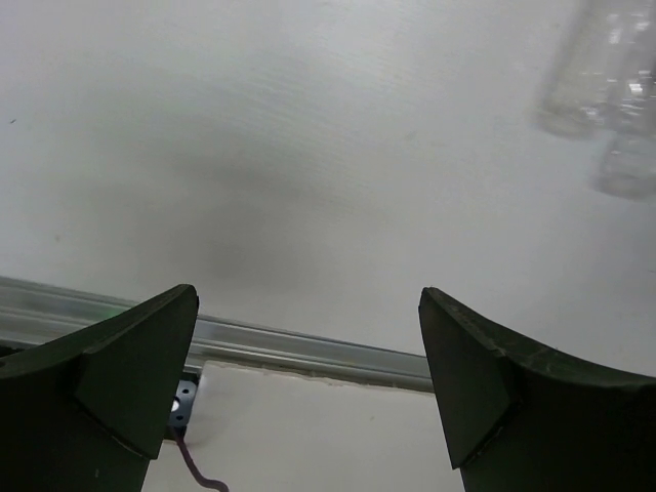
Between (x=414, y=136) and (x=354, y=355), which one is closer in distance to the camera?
(x=414, y=136)

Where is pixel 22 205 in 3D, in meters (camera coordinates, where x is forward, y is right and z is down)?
(0.293, -0.220, -0.033)

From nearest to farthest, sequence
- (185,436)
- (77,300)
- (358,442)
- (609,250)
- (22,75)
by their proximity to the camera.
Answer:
(22,75)
(77,300)
(609,250)
(185,436)
(358,442)

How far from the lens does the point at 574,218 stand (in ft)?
1.170

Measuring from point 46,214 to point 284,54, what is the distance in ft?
0.694

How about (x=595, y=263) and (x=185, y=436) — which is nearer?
(x=595, y=263)

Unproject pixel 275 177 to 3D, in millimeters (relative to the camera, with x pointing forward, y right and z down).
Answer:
(305, -34, -55)

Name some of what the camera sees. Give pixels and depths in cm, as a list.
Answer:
- aluminium rail [308, 344]: 39.1 cm

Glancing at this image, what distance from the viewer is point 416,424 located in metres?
0.466

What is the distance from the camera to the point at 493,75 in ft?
0.940

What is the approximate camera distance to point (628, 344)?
448 mm

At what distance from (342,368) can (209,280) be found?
16.6 cm

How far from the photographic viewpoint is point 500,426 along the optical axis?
8.2 cm

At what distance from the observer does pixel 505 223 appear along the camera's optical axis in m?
0.350

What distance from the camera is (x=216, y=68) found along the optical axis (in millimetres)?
264

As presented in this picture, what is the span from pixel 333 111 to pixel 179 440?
37.2 centimetres

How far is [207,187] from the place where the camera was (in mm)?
303

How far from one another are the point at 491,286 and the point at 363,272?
12.9cm
